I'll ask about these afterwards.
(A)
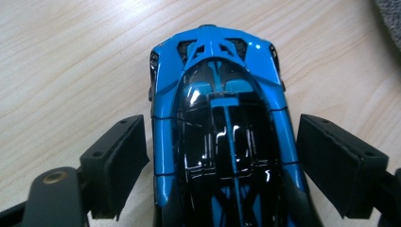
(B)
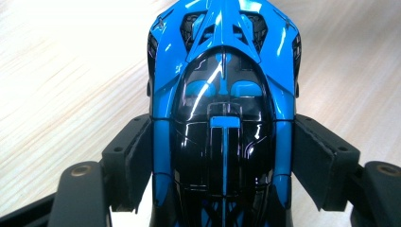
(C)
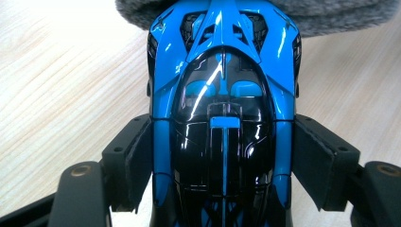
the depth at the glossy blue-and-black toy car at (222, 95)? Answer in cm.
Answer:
Around 7.9cm.
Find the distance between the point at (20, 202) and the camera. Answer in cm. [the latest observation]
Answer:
Around 14.9cm.
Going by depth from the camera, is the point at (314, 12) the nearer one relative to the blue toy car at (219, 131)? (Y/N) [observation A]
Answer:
N.
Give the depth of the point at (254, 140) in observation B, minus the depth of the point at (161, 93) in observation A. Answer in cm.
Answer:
-2.0cm.
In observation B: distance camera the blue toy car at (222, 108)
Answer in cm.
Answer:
Around 7.7cm.
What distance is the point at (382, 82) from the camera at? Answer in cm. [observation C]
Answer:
Around 18.0cm.
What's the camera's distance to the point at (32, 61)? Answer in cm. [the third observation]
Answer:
Around 19.4cm.
